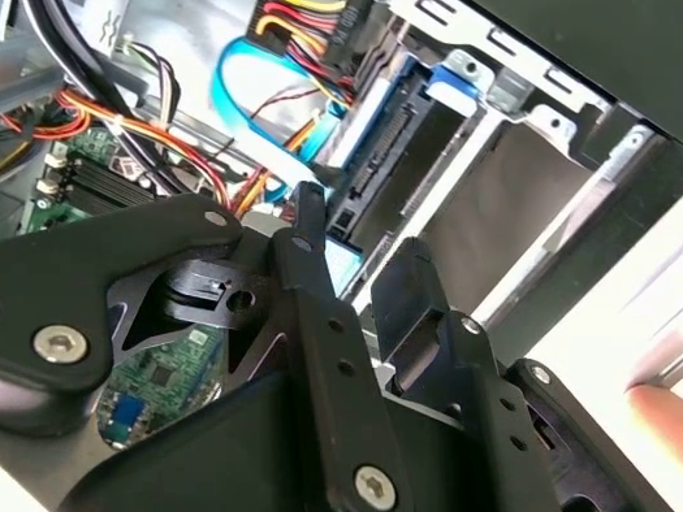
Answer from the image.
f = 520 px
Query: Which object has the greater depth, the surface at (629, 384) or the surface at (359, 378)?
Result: The surface at (629, 384).
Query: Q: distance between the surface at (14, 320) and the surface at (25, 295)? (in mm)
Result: About 5 millimeters.
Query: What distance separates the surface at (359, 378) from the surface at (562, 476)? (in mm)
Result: About 54 millimeters.
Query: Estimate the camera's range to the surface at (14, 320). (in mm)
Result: About 65 millimeters.
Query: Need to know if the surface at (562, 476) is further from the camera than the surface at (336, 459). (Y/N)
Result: Y.
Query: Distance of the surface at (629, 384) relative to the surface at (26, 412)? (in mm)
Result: About 480 millimeters.
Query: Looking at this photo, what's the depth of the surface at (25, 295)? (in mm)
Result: About 69 millimeters.
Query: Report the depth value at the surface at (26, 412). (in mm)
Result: About 61 millimeters.
